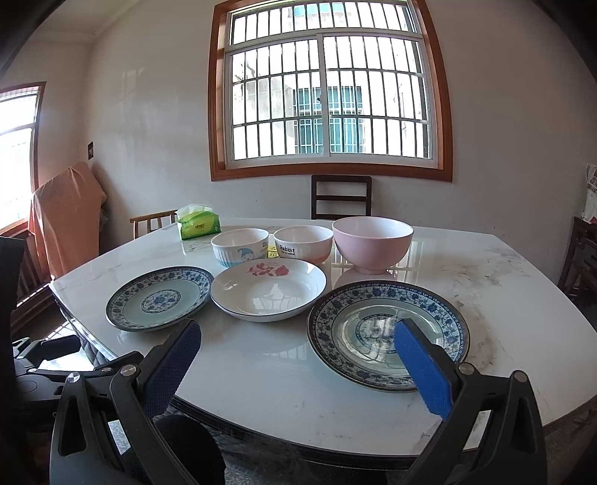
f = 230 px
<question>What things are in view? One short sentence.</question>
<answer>There are plates, bowls and a green tissue pack on a table, with chairs and barred windows around it.</answer>
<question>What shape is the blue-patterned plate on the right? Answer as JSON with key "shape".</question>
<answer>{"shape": "round"}</answer>
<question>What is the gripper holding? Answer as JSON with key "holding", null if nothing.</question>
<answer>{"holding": null}</answer>
<question>Along the viewing direction, how far away is the white flowered plate near <269, 289>, in metres?</question>
<answer>0.359</answer>
<question>From the striped cartoon bowl near <241, 246>, how far is the white flowered plate near <269, 289>, in metres?</question>
<answer>0.088</answer>
